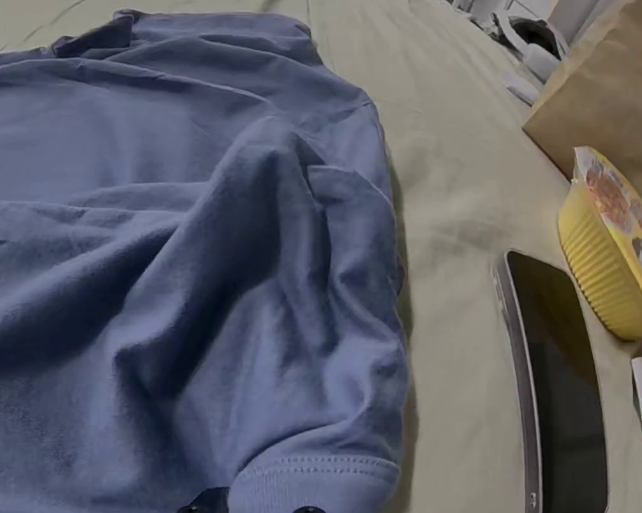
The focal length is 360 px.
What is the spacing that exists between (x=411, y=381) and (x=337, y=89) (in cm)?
20.0

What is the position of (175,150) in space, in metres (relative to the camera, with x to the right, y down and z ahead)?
(-0.073, -0.058, 0.178)

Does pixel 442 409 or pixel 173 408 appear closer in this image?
pixel 173 408

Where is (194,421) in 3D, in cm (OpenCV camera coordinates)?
(-4.3, 5.6, 11.0)

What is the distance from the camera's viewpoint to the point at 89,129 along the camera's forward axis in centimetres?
17.9

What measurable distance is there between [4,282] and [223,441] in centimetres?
11.6

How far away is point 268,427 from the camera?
0.103 metres

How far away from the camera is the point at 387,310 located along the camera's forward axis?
144 mm

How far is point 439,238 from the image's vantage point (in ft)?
0.676

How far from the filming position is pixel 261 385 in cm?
11.3

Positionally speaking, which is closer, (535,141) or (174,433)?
(174,433)

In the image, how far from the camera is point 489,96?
0.396m

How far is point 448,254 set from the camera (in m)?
0.202

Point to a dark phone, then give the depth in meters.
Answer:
(559, 396), 0.169 meters

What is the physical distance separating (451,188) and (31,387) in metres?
0.259

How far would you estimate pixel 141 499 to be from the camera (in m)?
0.088

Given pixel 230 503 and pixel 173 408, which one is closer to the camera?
pixel 230 503

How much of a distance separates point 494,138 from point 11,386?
39.8 cm
